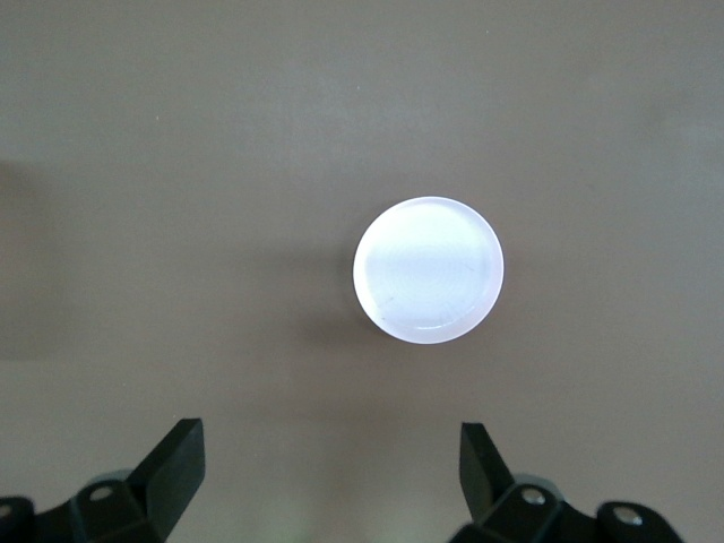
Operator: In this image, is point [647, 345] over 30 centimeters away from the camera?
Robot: yep
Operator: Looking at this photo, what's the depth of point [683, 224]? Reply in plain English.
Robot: 54.7 centimeters from the camera.
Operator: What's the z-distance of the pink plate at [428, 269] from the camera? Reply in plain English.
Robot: Maybe 55.4 centimeters.
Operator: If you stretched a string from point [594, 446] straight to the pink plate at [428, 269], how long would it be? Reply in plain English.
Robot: ~35.3 centimeters
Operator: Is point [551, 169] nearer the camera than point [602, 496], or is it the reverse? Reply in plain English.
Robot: It looks like point [551, 169] is nearer.
